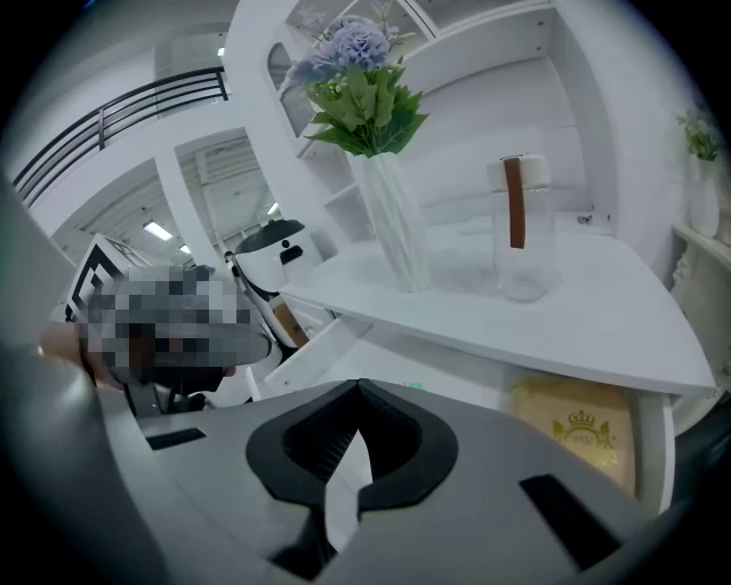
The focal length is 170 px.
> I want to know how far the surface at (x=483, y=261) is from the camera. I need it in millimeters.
283 mm or so.
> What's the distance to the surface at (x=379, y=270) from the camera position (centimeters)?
Approximately 42.5 cm.
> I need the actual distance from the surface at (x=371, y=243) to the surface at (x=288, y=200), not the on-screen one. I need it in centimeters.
Approximately 111.6 cm.
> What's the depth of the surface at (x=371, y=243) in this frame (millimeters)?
That's 744 mm.
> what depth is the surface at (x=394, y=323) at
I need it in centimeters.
I'd estimate 23.5 cm.
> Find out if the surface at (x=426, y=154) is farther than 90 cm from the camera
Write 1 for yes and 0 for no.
0
